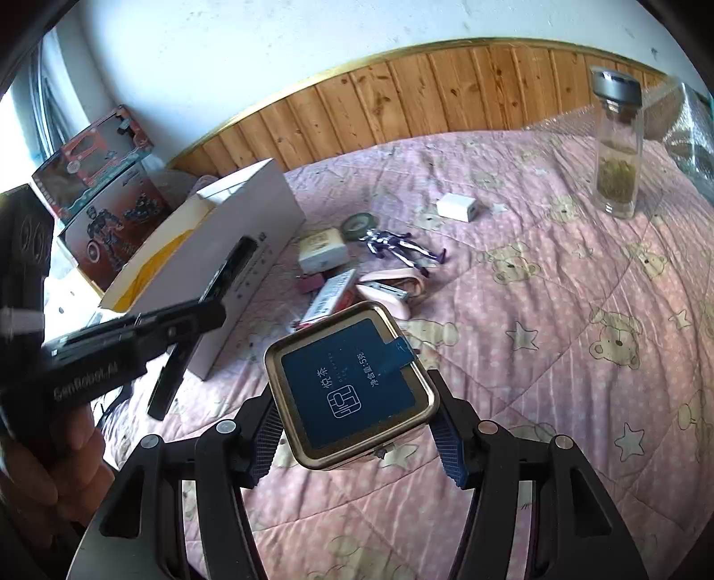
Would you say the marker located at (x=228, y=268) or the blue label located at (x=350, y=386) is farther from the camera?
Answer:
the marker
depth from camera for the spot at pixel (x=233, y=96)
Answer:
about 54.9 cm
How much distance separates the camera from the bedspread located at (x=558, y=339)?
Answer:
about 16.8 cm
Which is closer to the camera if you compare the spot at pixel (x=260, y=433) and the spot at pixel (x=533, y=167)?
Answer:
the spot at pixel (x=260, y=433)
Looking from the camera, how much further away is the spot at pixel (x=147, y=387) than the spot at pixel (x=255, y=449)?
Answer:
about 23.1 cm
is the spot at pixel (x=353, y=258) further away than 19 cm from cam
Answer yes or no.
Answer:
yes
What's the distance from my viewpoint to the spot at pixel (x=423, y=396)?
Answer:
about 7.6 cm
